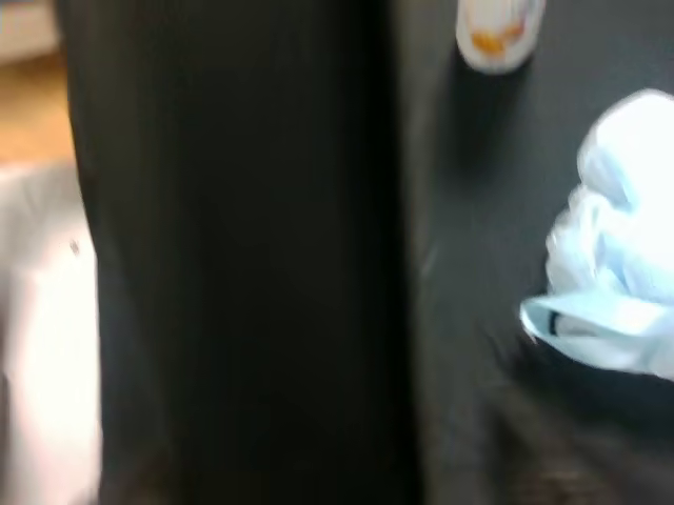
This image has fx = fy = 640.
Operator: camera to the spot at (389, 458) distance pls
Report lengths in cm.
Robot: Approximately 37.0 cm.
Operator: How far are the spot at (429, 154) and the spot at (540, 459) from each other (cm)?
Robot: Approximately 19.3 cm.
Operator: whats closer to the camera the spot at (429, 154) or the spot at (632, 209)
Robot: The spot at (632, 209).
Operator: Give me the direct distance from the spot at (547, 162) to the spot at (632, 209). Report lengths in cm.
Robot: Approximately 10.5 cm.
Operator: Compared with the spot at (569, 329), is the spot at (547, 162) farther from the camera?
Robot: Yes.
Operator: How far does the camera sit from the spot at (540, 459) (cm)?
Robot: Approximately 35.7 cm.
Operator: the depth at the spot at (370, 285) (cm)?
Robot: Approximately 39.2 cm.
